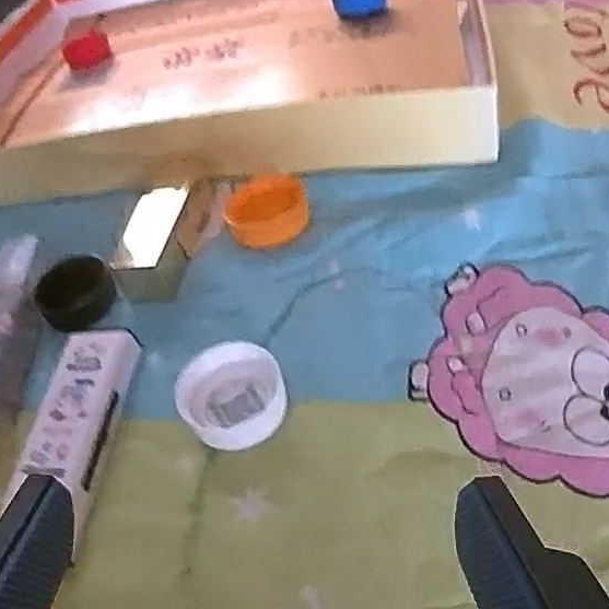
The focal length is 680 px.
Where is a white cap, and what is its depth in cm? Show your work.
Pixel: (231, 397)
Endpoints: (192, 430), (276, 360)
Apparent span = √((276 - 192)² + (430 - 360)²) = 109 px
True span ≈ 3.1 cm
Depth = focal length × true span / apparent span = 680 × 3.1 / 109 = 19.3 cm
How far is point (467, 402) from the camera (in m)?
0.179
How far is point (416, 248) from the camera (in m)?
0.221
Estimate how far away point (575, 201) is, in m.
0.220
